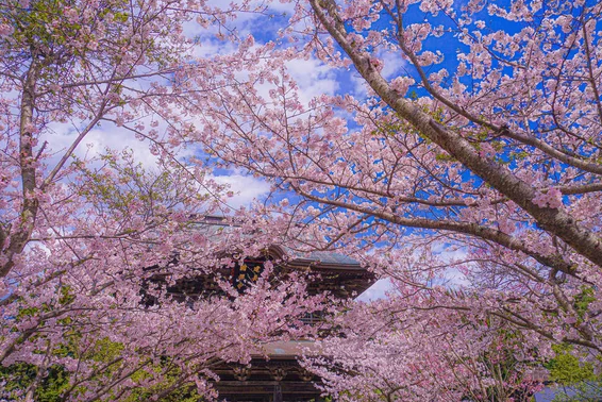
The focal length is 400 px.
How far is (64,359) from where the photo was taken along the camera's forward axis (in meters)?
6.73

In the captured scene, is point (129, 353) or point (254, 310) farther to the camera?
point (254, 310)

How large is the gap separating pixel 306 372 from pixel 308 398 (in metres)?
1.00

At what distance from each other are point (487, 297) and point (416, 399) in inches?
201

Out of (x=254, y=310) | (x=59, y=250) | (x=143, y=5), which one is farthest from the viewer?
(x=254, y=310)

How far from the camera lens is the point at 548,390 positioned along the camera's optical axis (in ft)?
58.9

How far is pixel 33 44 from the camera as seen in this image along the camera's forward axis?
13.2 feet

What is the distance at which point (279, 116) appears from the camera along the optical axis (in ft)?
18.1

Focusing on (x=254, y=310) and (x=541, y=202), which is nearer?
(x=541, y=202)

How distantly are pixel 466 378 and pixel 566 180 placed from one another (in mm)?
5349

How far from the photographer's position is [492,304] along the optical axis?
5647mm

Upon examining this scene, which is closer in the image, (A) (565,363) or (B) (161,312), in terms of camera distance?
(B) (161,312)

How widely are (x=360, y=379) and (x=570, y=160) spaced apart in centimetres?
770

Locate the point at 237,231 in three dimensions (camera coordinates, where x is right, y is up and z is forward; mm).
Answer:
(-990, -474, 6279)

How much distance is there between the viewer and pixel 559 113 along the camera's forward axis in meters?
4.50

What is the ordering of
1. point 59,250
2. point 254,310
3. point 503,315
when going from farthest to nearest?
1. point 254,310
2. point 59,250
3. point 503,315

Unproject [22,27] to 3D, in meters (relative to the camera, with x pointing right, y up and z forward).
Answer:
(-2.65, 1.65, 3.80)

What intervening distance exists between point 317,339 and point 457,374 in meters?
3.07

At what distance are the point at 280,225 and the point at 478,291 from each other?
11.0 ft

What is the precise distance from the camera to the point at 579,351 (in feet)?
22.1

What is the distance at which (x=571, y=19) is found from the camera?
4.41 meters

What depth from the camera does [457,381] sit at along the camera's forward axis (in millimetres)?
8357

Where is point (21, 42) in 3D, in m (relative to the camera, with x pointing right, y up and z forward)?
(-2.73, 1.55, 3.90)
